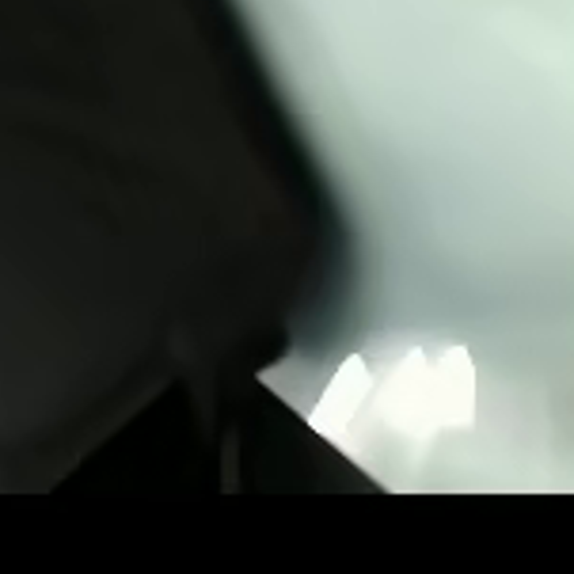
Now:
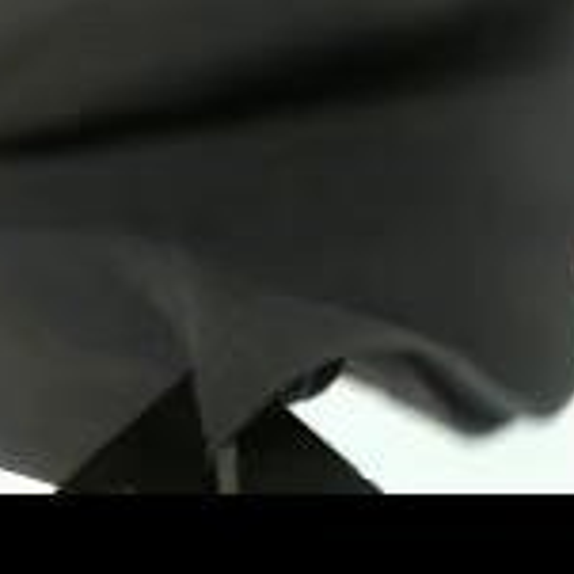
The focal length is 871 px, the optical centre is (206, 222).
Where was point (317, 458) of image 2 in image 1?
on the gripper
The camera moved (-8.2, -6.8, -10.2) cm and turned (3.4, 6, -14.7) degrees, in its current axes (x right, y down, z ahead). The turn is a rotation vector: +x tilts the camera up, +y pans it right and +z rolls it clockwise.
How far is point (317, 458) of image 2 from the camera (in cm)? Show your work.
In image 1: it moves with the camera, so can't triangulate
Estimated depth ≈ 14.3 cm
